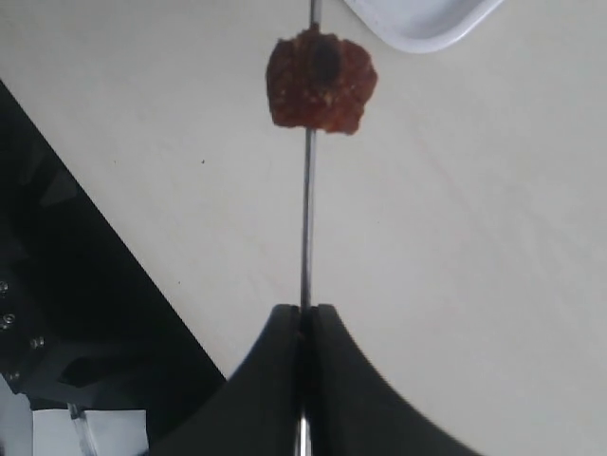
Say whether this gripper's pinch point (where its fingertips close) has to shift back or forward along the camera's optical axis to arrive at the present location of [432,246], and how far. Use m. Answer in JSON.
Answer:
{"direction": "forward", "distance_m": 0.128}

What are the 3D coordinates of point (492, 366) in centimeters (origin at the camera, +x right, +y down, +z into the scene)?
(9.7, 7.9, 24.0)

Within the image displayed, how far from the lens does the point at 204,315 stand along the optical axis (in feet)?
1.021

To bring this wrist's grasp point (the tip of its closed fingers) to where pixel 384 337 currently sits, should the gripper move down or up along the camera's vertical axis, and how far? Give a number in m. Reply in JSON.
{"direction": "down", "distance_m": 0.039}

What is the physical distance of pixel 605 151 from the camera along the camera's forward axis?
8.40 inches

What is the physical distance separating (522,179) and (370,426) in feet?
0.634

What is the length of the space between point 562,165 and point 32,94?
365mm

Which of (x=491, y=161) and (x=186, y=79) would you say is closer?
(x=491, y=161)

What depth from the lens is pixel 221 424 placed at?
0.068 metres

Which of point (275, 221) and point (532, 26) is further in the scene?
point (275, 221)

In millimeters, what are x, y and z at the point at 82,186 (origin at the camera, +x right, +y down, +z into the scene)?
(-163, -18, 349)

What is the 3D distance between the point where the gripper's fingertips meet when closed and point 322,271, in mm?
155

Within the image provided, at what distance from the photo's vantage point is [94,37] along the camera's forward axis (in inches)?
13.15

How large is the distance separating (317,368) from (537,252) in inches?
6.92

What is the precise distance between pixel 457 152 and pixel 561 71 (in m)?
0.057

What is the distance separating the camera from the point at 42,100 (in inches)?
14.14

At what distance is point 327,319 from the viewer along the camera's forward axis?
4.17 inches

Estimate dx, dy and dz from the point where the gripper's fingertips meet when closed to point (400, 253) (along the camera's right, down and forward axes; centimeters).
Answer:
(5.4, -0.9, 13.5)

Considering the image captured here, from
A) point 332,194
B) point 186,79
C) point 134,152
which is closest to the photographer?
point 332,194

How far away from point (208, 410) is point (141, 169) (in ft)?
0.910

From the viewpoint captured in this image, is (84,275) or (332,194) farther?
(84,275)

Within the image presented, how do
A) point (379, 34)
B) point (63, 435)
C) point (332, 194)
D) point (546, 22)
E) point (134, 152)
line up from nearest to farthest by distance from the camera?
point (546, 22), point (379, 34), point (332, 194), point (134, 152), point (63, 435)

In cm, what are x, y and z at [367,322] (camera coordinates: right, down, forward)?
(3.7, 6.3, 26.5)

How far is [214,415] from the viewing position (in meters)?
0.070

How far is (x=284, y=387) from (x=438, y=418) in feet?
0.676

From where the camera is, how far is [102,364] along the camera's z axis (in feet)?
1.347

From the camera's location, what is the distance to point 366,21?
24.9 centimetres
